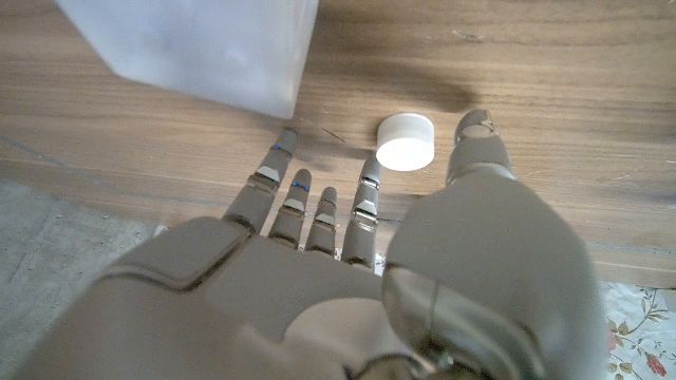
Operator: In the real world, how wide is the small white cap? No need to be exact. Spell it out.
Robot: Three centimetres.
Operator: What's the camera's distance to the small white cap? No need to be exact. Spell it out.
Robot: Fifteen centimetres.
